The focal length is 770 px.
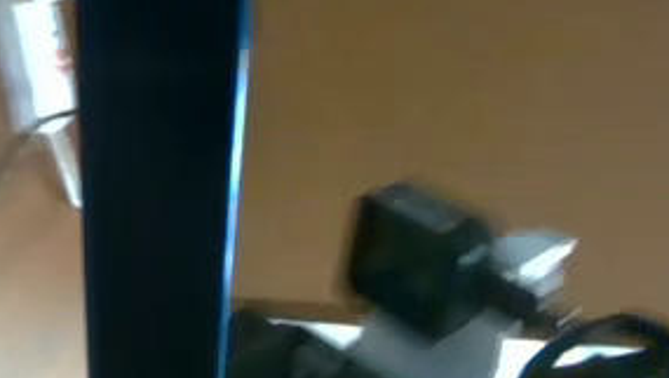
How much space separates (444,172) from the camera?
946 millimetres

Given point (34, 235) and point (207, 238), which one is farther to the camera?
point (34, 235)

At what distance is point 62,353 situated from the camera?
622 mm

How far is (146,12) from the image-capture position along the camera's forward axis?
4.7 centimetres

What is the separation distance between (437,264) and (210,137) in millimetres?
215

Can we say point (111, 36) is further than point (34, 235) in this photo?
No

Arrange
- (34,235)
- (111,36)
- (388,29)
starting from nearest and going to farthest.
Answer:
(111,36)
(34,235)
(388,29)

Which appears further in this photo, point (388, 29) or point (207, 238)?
point (388, 29)

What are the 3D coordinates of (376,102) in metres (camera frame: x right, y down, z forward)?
(0.045, -0.102, 0.924)

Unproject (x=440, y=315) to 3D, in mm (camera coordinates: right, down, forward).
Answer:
(33, 41, 263)

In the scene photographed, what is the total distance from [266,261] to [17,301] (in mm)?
509

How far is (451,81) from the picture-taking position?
903 mm

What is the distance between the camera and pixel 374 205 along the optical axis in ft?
0.897

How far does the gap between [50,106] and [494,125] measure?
0.532m

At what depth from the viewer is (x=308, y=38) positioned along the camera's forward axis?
90.2cm

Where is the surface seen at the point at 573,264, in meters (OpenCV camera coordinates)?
(0.276, 0.089, 0.988)

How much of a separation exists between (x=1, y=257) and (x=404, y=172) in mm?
537

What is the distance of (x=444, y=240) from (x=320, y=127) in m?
0.696

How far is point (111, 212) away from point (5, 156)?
54.0 cm

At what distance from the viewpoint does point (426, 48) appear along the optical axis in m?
0.890

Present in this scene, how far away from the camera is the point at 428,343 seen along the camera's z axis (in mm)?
267

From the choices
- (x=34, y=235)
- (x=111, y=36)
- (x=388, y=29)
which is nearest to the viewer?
(x=111, y=36)

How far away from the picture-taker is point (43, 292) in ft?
1.942
